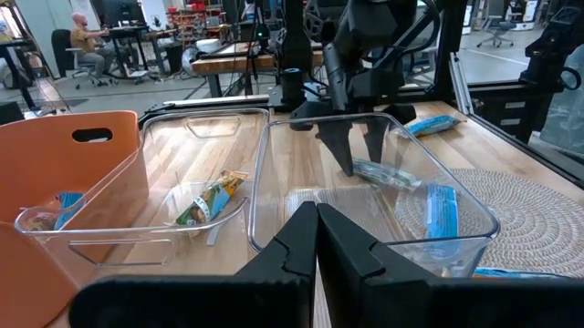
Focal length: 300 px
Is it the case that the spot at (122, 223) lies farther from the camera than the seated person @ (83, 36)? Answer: No
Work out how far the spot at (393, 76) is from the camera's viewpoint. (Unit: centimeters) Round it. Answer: 39 cm
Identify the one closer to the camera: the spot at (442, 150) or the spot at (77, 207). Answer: The spot at (77, 207)
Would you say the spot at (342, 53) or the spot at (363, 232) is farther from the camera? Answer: The spot at (342, 53)
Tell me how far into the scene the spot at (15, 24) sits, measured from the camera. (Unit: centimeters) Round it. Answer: 288 cm
